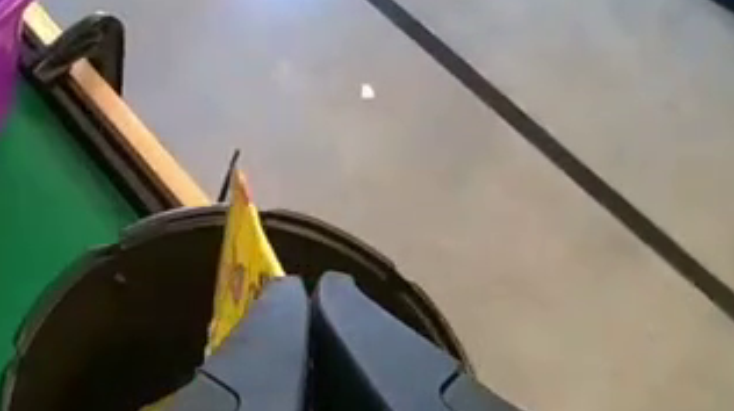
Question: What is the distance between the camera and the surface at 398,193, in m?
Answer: 1.70 metres

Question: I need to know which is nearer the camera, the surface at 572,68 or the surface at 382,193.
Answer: the surface at 382,193

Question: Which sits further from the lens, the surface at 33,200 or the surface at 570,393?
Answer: the surface at 570,393

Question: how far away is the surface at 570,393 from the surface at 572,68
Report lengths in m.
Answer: 0.98 metres

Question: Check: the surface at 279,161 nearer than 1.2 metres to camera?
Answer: nope

